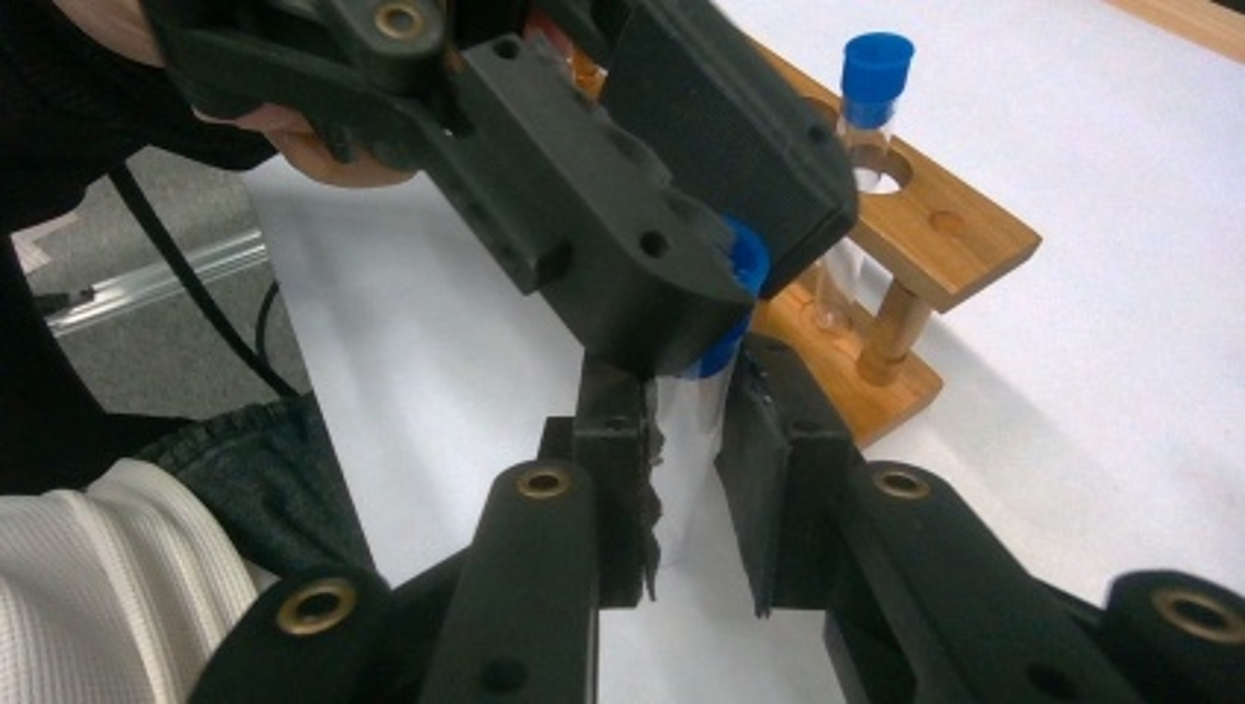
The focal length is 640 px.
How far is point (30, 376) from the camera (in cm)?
30.7
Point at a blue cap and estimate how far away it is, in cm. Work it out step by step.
Location: (879, 51)
Edges: (844, 67), (908, 67)
Apparent span = 908 - 844 = 64 px
Physical span ≈ 1.5 cm
Depth = focal length * physical span / apparent span = 640 * 1.5 / 64 = 15.0 cm
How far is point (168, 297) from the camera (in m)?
1.14
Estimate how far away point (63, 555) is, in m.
0.23
